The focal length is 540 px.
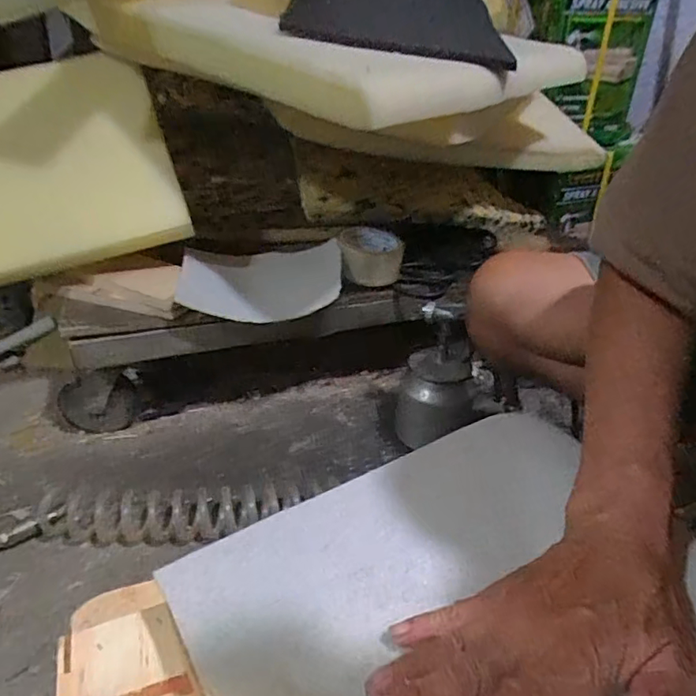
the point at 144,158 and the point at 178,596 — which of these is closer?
the point at 178,596

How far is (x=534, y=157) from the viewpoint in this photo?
83.5 centimetres

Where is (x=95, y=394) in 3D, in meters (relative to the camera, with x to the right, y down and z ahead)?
(-0.341, 0.062, 0.725)

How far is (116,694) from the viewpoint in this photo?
329 millimetres

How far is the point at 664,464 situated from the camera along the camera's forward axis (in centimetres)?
30.3

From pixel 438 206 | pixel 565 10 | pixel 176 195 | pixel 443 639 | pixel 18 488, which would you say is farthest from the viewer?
pixel 565 10

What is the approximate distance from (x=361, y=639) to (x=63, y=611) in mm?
381

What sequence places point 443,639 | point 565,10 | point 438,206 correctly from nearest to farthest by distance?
point 443,639, point 438,206, point 565,10

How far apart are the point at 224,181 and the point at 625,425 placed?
650mm

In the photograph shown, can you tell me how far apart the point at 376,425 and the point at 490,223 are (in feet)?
1.262

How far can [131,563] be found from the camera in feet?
1.937

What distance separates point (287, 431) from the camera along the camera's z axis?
2.531ft

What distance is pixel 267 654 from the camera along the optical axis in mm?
299

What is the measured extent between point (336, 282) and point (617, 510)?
1.502 ft

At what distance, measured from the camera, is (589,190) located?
1.096m

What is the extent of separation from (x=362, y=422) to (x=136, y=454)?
31.7 centimetres

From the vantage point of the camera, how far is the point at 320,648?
0.306m

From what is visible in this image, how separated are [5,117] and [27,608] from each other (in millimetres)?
592

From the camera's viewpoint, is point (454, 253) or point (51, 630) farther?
point (454, 253)

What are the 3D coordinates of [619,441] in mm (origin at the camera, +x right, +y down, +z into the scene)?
(163, 56, 322)

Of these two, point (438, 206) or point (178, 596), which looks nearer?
point (178, 596)

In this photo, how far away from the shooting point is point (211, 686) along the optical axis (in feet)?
0.926

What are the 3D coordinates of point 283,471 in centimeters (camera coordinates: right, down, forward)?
(-8.4, 16.2, 70.4)
